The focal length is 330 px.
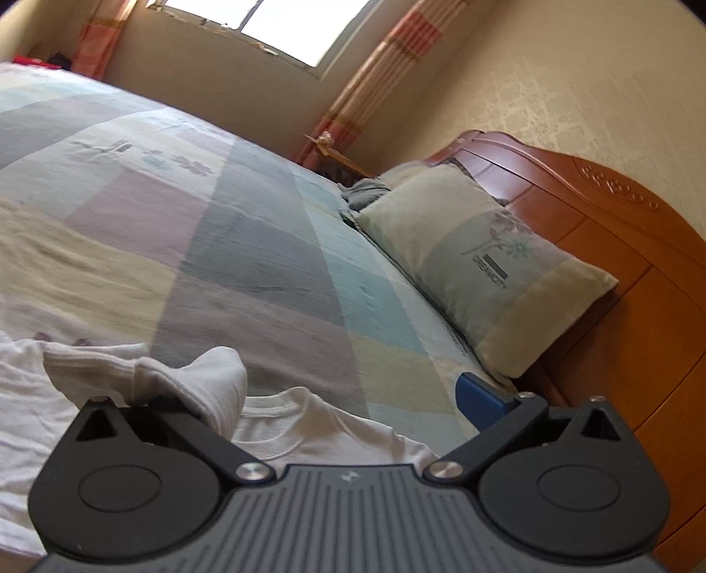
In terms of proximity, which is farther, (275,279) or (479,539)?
(275,279)

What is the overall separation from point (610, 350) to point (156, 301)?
828 millimetres

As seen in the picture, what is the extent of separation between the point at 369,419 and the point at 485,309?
42.7 cm

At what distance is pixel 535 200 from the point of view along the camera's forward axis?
3.050 ft

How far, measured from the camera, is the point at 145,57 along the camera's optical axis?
1389 mm

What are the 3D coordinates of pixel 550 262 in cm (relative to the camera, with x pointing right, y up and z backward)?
(44.1, 7.9, -62.6)

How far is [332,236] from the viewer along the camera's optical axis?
2.517ft

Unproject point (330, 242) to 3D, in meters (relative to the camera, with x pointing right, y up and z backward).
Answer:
(-0.044, 0.125, -0.730)

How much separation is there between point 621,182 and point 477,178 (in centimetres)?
59.1

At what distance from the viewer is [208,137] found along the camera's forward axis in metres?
0.912

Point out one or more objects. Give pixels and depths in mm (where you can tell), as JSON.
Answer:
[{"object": "ribbed cuff", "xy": [190, 379]}, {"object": "pillow", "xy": [486, 265], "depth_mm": 683}, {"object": "patchwork bedspread", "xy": [221, 221], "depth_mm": 508}, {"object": "wooden headboard", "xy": [640, 287]}]

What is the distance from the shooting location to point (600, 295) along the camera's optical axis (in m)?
0.582

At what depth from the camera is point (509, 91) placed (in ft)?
4.329

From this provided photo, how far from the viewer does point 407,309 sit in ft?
2.184

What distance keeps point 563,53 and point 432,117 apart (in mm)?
979

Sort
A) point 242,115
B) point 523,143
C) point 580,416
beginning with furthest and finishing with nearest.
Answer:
point 242,115
point 523,143
point 580,416

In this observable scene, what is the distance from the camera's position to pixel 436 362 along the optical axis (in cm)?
54.6

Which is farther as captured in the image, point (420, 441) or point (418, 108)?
point (418, 108)
